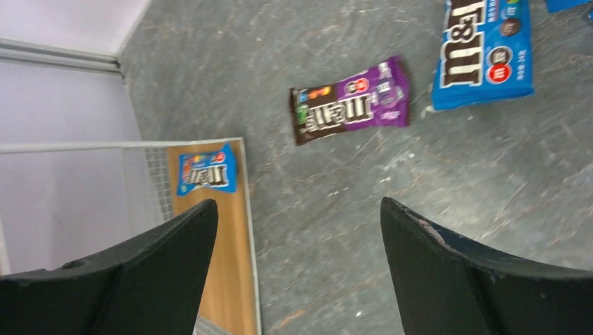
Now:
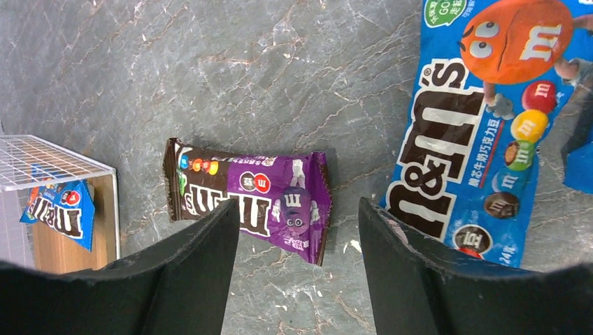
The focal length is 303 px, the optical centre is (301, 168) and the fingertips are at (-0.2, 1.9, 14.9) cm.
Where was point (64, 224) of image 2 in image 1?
[215, 177]
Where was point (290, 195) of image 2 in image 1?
[382, 84]
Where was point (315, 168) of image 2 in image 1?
[394, 65]
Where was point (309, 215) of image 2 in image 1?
[396, 93]
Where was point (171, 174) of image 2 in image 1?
[293, 113]
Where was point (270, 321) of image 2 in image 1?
[379, 195]
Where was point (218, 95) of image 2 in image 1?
[318, 54]
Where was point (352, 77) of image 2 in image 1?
[406, 7]
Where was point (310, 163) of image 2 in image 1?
[391, 62]
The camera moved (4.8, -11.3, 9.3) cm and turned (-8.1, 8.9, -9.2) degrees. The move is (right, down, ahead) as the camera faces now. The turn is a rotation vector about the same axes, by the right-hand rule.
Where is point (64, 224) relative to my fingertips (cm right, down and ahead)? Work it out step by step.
In image 1: (215, 177)
Lens distortion: small
Without the rotation = (215, 177) rotated by (8.1, -8.9, 9.2) degrees = (164, 115)
Shift in y = 115 − 224 = -109 px
Pixels from centre = 115 − 168 = -53 px
Depth = (focal length × move down − pixels from centre × move ahead) / shift = (303 × (-11.3) − (-53) × 9.3) / (-109) = (-3423.9 − (-492.9)) / (-109) = -2931 / (-109) = 26.9 cm
Right of the camera ≈ -21.3 cm
Down from the camera ≈ 5.0 cm
Offset = (right, down, depth) − fingertips = (-21.3, 5.0, 26.9) − (-0.2, 1.9, 14.9) = (-21.1, 3.1, 12.0) cm
Between the fingers? no
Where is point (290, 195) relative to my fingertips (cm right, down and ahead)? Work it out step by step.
In image 1: (382, 84)
Lens distortion: small
Without the rotation = (382, 84) rotated by (8.1, -8.9, 9.2) degrees = (352, 50)
Shift in y = 50 − 195 = -145 px
Pixels from centre = 50 − 168 = -118 px
Depth = (focal length × move down − pixels from centre × move ahead) / shift = (303 × (-11.3) − (-118) × 9.3) / (-145) = (-3423.9 − (-1097.4)) / (-145) = -2326.5 / (-145) = 16.0 cm
Right of the camera = (x − centre x) × depth / focal length = (290 − 301) × 16.0 / 303 = -0.6 cm
Down from the camera = (y − centre y) × depth / focal length = (195 − 168) × 16.0 / 303 = 1.4 cm
Offset = (right, down, depth) − fingertips = (-0.6, 1.4, 16.0) − (-0.2, 1.9, 14.9) = (-0.4, -0.5, 1.1) cm
Between the fingers? maybe
